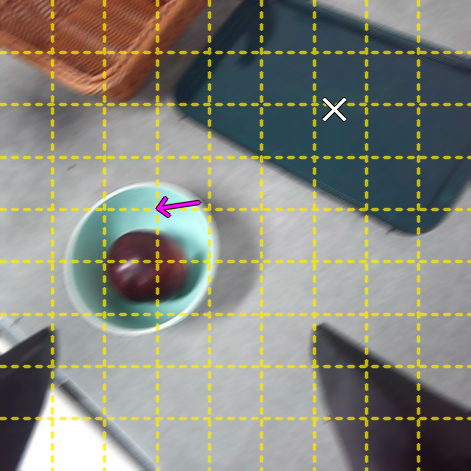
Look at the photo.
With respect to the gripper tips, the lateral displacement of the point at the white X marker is 13 centimetres to the right.
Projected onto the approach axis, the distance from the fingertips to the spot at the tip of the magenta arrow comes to 25 centimetres.
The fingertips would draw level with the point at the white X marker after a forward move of 30 centimetres.
